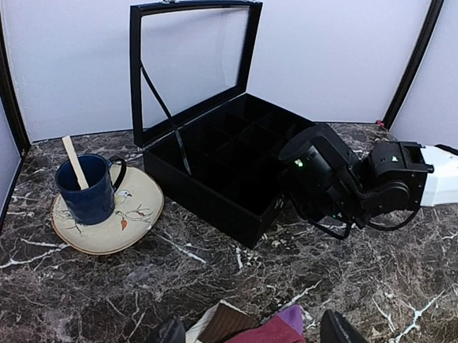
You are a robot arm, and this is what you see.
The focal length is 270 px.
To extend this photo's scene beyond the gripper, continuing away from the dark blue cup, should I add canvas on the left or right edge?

right

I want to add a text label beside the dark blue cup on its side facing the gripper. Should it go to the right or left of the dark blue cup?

right

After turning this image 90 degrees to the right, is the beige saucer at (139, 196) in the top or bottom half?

top

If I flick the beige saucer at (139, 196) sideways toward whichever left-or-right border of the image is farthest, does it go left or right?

right

